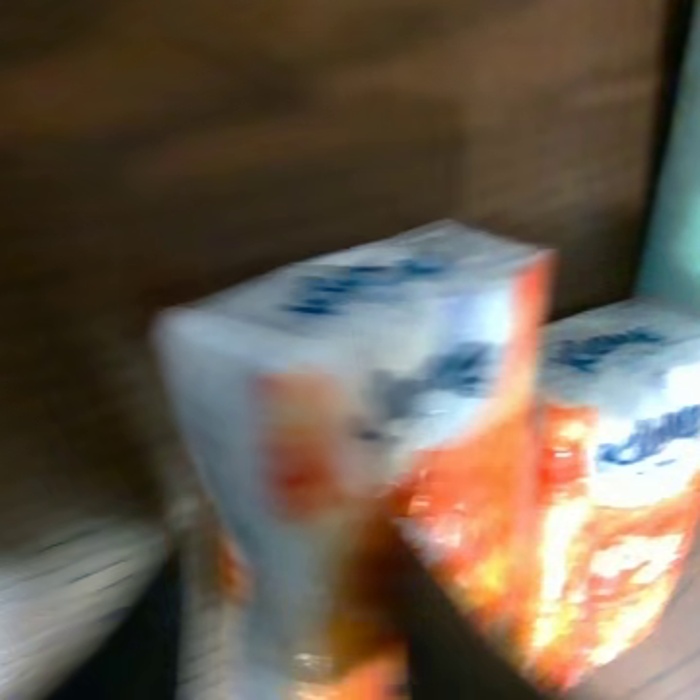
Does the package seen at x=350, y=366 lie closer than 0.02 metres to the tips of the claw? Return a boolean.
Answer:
false
